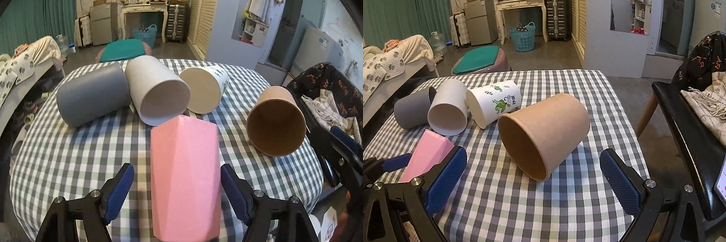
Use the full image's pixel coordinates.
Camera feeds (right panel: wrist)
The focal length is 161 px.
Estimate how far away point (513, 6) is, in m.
2.049
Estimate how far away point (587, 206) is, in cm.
14.7
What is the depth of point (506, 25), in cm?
248.5
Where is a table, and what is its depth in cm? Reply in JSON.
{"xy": [534, 212], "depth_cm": 14.8}
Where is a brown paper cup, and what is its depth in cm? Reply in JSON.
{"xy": [544, 132], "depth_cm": 14.9}
